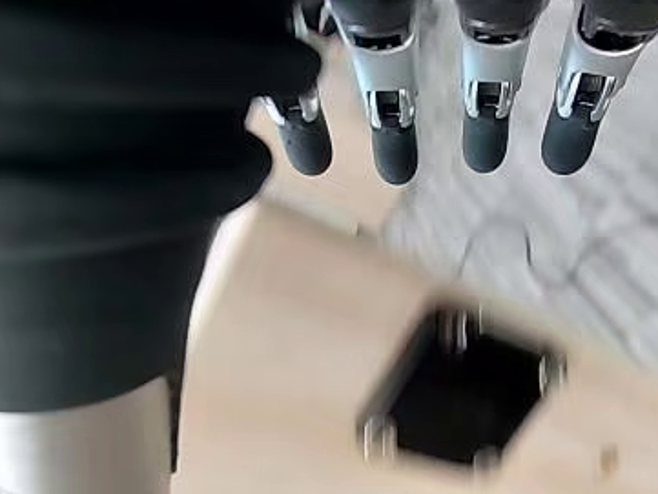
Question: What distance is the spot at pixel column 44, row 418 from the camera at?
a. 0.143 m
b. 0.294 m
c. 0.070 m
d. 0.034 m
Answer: c

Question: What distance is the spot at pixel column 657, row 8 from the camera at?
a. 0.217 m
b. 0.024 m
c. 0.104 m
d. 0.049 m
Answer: c

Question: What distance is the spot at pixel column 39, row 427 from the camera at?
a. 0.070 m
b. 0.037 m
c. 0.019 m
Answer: a

